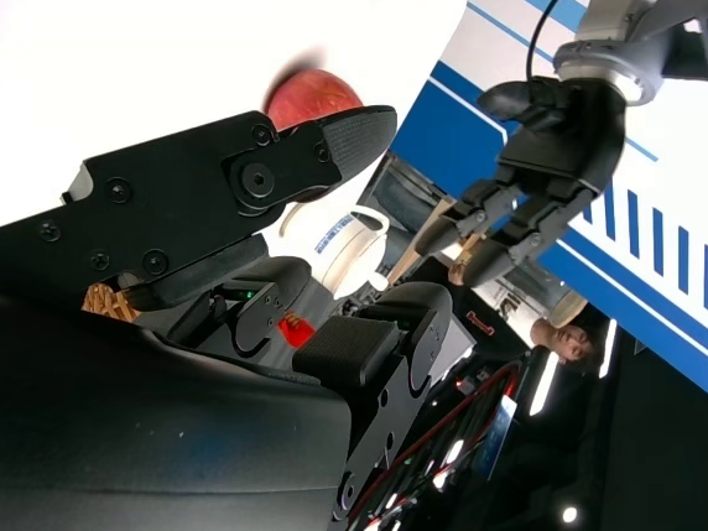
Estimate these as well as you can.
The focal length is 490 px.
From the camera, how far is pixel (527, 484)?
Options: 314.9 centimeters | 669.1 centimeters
314.9 centimeters
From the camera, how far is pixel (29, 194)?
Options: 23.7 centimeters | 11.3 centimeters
23.7 centimeters
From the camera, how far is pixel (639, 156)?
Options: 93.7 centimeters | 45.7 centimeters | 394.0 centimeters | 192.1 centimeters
93.7 centimeters
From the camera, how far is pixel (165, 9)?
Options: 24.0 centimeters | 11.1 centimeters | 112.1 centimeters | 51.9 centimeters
24.0 centimeters
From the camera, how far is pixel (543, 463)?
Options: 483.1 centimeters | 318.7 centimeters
318.7 centimeters
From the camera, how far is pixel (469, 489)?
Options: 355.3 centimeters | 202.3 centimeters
355.3 centimeters
